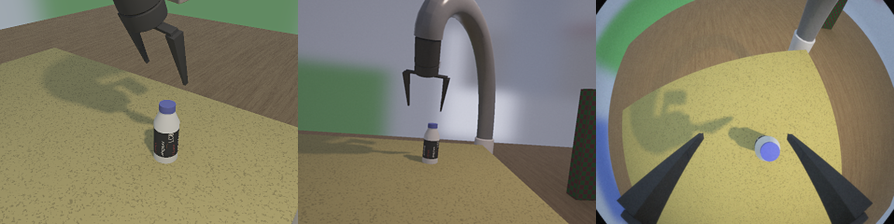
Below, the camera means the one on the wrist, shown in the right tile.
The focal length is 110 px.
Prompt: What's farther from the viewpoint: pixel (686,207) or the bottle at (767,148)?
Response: pixel (686,207)

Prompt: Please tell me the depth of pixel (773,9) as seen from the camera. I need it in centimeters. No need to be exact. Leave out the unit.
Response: 158

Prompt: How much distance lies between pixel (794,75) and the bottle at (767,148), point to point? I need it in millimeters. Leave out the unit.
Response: 250

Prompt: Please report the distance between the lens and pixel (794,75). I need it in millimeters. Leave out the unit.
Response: 301

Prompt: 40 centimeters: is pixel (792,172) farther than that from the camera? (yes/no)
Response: no

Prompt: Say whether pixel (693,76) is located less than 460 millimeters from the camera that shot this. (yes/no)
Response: yes

